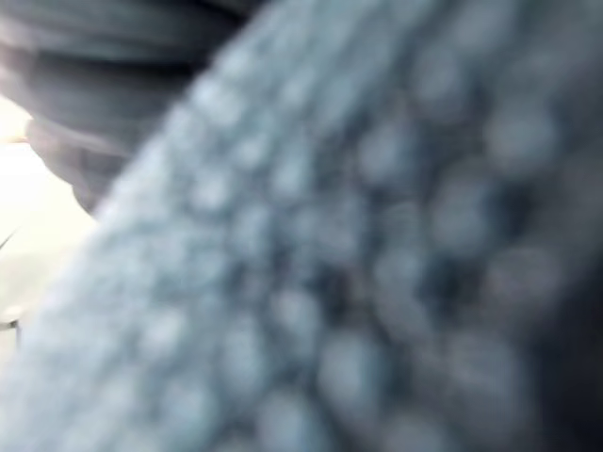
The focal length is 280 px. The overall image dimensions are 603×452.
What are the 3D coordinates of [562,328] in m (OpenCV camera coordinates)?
(0.020, 0.007, 0.020)

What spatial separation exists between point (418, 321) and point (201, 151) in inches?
1.10

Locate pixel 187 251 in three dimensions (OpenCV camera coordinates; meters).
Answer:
(-0.012, 0.002, 0.032)

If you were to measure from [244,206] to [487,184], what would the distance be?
0.024m

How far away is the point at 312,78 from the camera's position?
0.096 ft

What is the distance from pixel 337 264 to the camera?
0.080 ft

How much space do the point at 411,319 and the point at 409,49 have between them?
22 millimetres

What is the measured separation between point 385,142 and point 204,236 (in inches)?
0.83

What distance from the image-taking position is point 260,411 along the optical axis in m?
0.022

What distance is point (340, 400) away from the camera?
2.0 cm

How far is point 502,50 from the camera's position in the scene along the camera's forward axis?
0.027 meters

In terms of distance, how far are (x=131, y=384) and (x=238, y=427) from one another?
13 mm

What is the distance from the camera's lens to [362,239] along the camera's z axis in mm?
24

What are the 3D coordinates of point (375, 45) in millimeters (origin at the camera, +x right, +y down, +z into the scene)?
(7, -17, 26)

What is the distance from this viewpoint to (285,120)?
0.100 ft

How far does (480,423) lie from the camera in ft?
0.071

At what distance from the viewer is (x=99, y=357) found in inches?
1.17

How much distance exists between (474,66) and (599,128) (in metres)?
0.012
